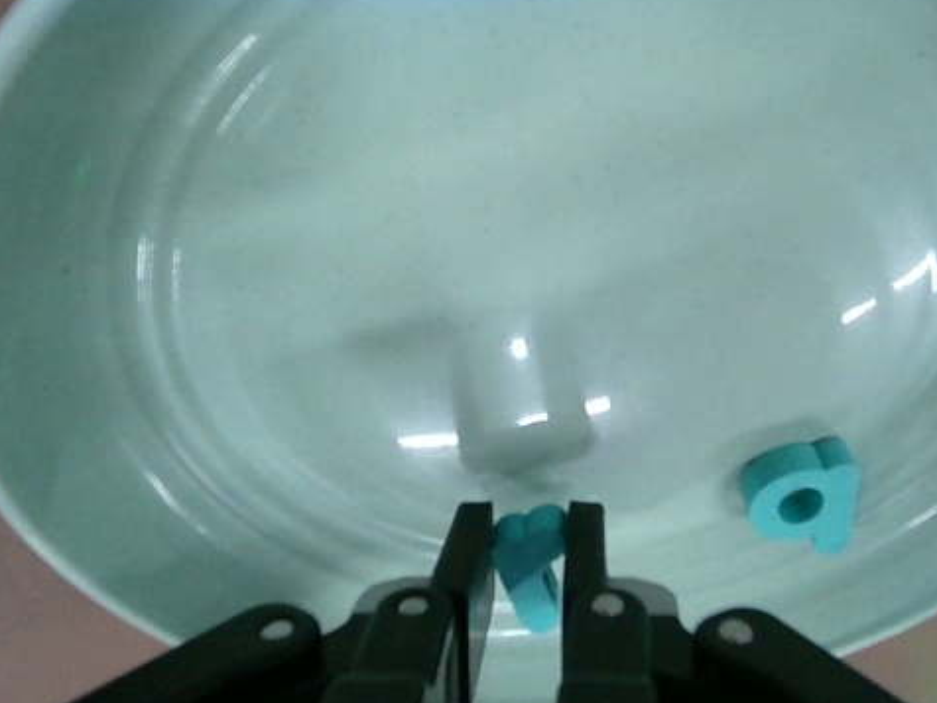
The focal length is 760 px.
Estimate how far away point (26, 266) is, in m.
0.099
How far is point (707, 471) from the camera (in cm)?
16.7
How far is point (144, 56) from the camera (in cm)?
8.8
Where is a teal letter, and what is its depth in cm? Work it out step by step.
Position in the image: (528, 554)
Opposite edges: (529, 512), (529, 629)
Span in the image = 629 - 512 = 117 px
True span ~ 2.4 cm
Distance from the camera = focal length * true span / span in the image = 760 * 2.4 / 117 = 15.6 cm
